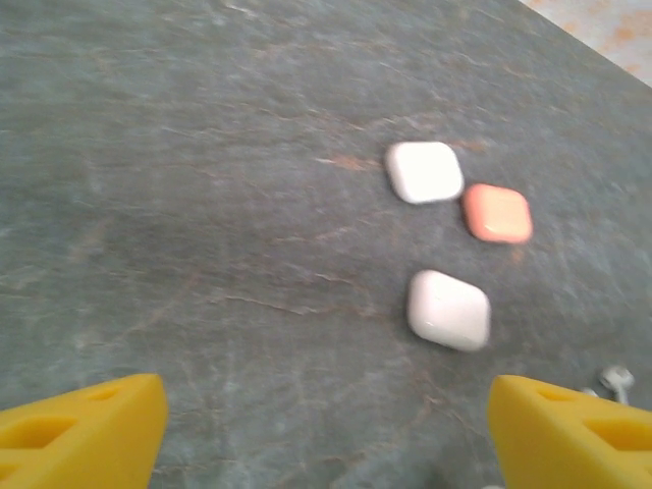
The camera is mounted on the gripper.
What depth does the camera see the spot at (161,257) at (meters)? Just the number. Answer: 0.20
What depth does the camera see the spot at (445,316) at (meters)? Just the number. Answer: 0.25
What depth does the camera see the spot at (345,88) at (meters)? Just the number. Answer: 0.30
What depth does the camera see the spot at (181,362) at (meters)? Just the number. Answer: 0.19
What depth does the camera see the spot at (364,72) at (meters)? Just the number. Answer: 0.31
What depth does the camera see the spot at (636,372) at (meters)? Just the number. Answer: 0.35
